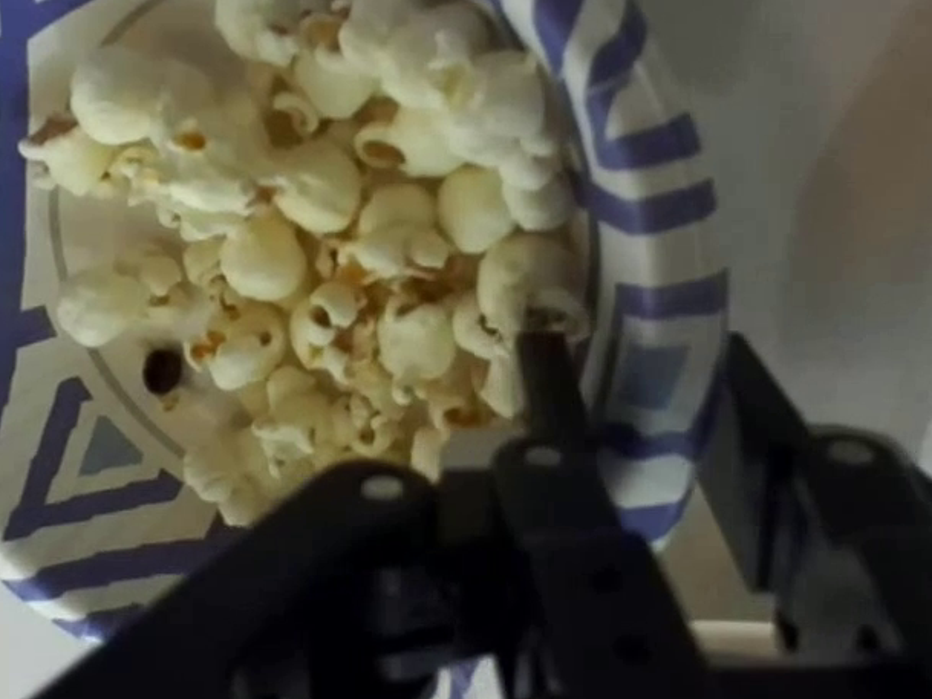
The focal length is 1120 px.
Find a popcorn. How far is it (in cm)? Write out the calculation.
Position in the image: (476, 221)
Edges: (456, 170), (487, 249)
Size in the image = sqrt((487 - 456)^2 + (249 - 170)^2) = 85 px
Physical size ≈ 1.3 cm
Depth = focal length * physical size / size in the image = 1120 * 1.3 / 85 = 17.1 cm
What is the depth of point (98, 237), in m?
0.214
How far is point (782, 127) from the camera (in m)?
0.168
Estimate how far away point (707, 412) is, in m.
0.154
